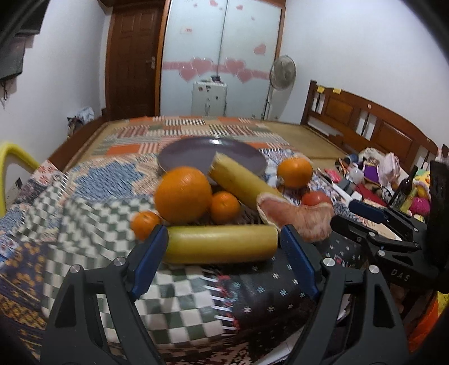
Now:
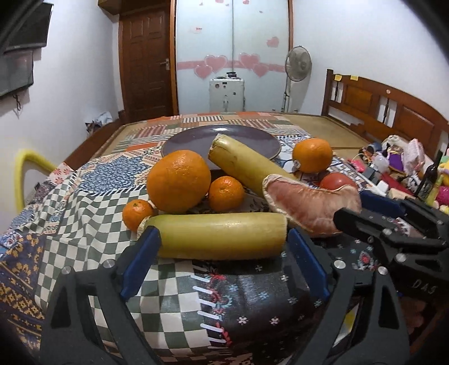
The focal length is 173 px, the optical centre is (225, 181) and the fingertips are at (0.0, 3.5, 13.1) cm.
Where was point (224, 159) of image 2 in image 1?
[224, 178]
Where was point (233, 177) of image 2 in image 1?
[230, 192]
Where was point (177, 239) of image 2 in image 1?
[187, 248]
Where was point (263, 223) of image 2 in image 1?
[259, 234]
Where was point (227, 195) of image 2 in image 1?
[226, 209]
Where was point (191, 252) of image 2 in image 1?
[200, 258]
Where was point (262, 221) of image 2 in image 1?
[258, 232]
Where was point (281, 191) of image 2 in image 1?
[273, 208]
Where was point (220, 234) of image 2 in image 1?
[224, 243]
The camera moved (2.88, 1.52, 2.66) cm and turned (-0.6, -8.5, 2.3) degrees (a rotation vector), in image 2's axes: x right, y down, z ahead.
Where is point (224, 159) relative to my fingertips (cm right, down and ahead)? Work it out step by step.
Same point in image 1: (224, 178)
Lens distortion: small
With the camera's turn undone = (224, 178) rotated by (0.6, 8.5, -2.3) degrees = (250, 176)
Parallax in x = 250 − 224 = 26 px
Pixels from centre = 250 − 225 = 25 px
Depth = (focal length × move right − pixels from centre × move ahead) / parallax = (173 × 2.88 − 25 × 2.66) / 26 = (498.24 − 66.5) / 26 = 431.74 / 26 = 16.6 cm
Right of the camera = (x − centre x) × depth / focal length = (224 − 225) × 16.6 / 173 = -0.1 cm
Down from the camera = (y − centre y) × depth / focal length = (159 − 181) × 16.6 / 173 = -2.1 cm
From the fingertips = (right, down, depth) − fingertips = (-0.1, -2.1, 16.6) − (0.0, 3.5, 13.1) = (-0.1, -5.6, 3.5) cm
Between the fingers? no
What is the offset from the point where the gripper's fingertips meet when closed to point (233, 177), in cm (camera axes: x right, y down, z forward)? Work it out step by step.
Same point in image 1: (230, 192)
Lens distortion: small
With the camera's turn undone = (230, 192) rotated by (0.6, 8.5, -2.3) degrees = (256, 190)
Parallax in x = 256 − 233 = 23 px
Pixels from centre = 256 − 225 = 31 px
Depth = (focal length × move right − pixels from centre × move ahead) / parallax = (173 × 2.88 − 31 × 2.66) / 23 = (498.24 − 82.46) / 23 = 415.78 / 23 = 18.1 cm
Right of the camera = (x − centre x) × depth / focal length = (233 − 225) × 18.1 / 173 = 0.8 cm
Down from the camera = (y − centre y) × depth / focal length = (177 − 181) × 18.1 / 173 = -0.4 cm
From the fingertips = (right, down, depth) − fingertips = (0.8, -0.4, 18.1) − (0.0, 3.5, 13.1) = (0.8, -3.9, 5.0) cm
Between the fingers? no
